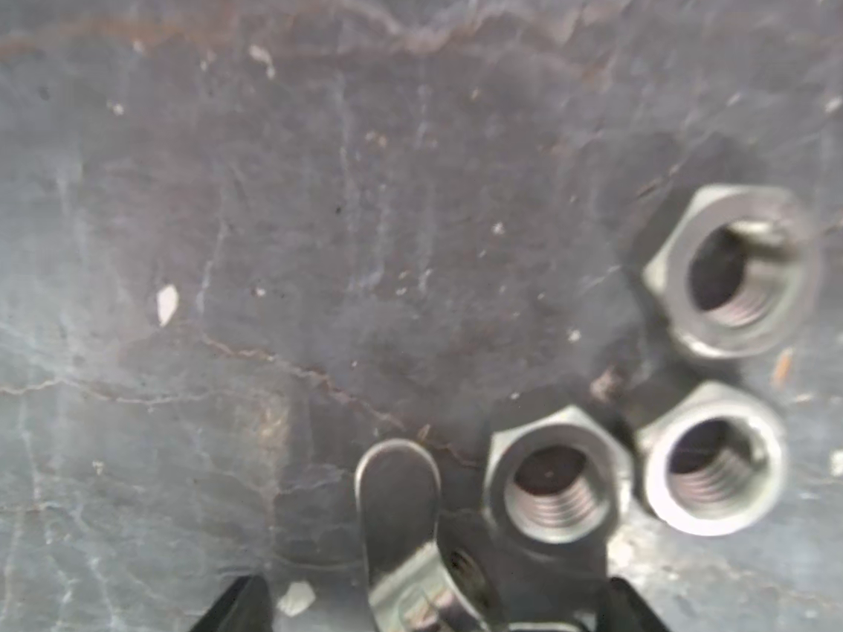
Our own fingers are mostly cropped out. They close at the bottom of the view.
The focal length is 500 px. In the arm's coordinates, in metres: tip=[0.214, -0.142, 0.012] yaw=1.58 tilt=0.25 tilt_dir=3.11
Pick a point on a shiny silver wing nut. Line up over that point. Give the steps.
Shiny silver wing nut: at (428, 612)
Where the gripper would land: (423, 608)
Error right in the image ≈ 0.001 m
Error up in the image ≈ 0.007 m
Image right, in the arm's axes = (cos(yaw), sin(yaw)) = (cos(1.58), sin(1.58)) = (-0.009, 1.000)
Image up, in the arm's axes = (-sin(yaw), cos(yaw)) = (-1.000, -0.009)
Move = error right × image right + error up × image up = 0.001 × (-0.009, 1.000) + 0.007 × (-1.000, -0.009) = (-0.007, 0.001) m
New position = tip + move = (0.214, -0.142) + (-0.007, 0.001) = (0.207, -0.141) m
Length of the move = √((-0.007)² + 0.001²) = 0.007 m
Lined up already (within 0.02 m)? 0.007 < 0.02, so yes
